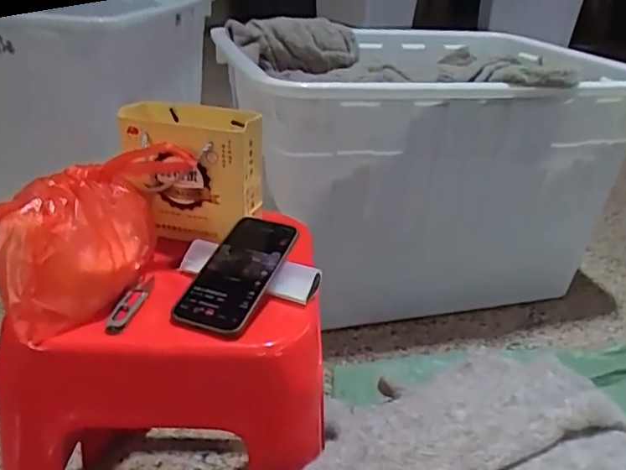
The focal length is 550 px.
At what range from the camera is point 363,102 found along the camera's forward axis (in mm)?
940

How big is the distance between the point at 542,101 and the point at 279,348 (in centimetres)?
76.9

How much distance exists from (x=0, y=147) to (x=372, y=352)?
1085 mm

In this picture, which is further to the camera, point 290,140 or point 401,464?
point 290,140

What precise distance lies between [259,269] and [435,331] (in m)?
0.859

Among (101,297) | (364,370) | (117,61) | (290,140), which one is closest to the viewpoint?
(101,297)

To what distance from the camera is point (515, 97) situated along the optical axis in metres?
0.985

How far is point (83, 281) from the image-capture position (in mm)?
506

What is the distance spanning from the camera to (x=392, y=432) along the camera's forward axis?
0.598m

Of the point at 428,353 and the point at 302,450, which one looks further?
the point at 428,353

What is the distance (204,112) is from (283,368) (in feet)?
1.008

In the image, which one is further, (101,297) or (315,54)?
(315,54)

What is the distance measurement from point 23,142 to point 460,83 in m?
1.091

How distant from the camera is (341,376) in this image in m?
1.151

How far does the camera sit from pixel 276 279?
571 mm

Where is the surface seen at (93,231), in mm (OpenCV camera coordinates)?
(-200, -3, 504)

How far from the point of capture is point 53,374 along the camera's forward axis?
516mm

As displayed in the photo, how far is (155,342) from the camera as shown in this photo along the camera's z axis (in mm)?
503

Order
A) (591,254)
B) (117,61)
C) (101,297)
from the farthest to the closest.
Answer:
(591,254), (117,61), (101,297)

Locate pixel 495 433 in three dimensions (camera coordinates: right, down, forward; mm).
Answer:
(182, 197, 548)

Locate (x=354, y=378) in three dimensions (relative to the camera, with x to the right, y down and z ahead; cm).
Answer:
(8.5, 29.7, 113.8)

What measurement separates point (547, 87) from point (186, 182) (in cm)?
72.7

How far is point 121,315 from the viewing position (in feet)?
1.730
